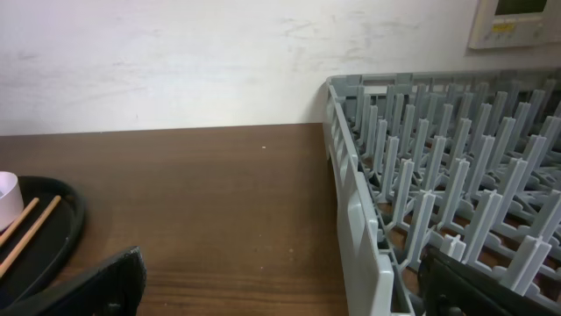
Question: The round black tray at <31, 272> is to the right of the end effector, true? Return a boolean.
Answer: false

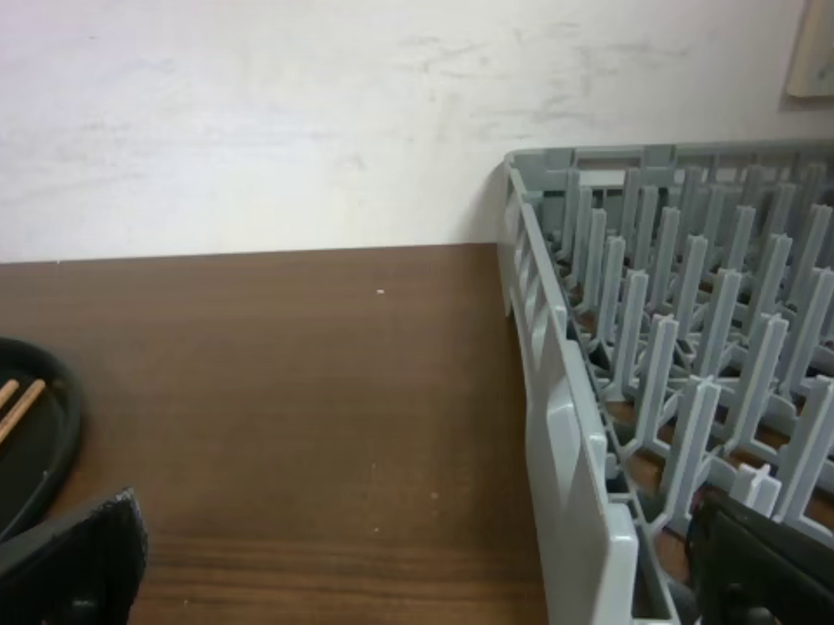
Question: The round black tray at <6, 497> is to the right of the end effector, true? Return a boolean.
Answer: false

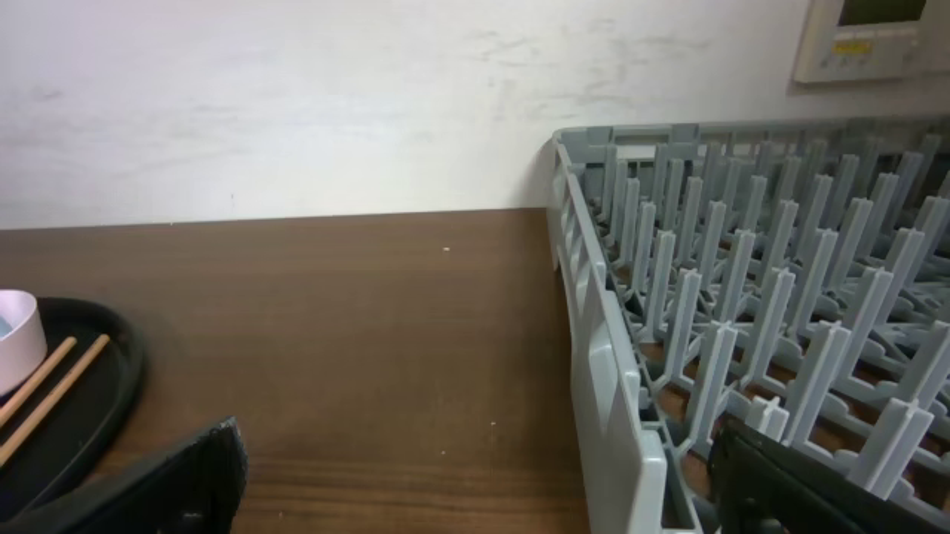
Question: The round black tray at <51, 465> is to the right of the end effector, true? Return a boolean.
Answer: false

